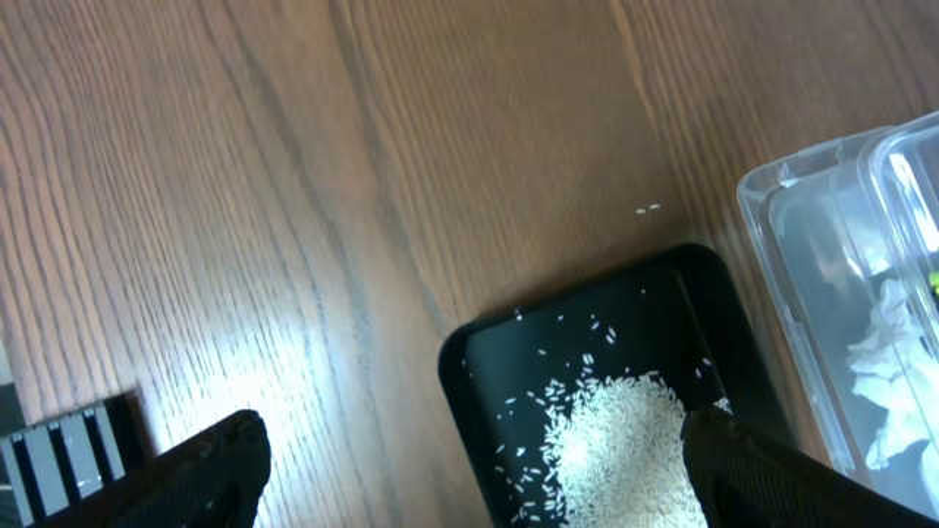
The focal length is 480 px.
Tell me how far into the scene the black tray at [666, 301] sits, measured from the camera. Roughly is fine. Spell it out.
Thirty-two centimetres
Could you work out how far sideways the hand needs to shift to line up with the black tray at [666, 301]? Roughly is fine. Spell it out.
Right by thirteen centimetres
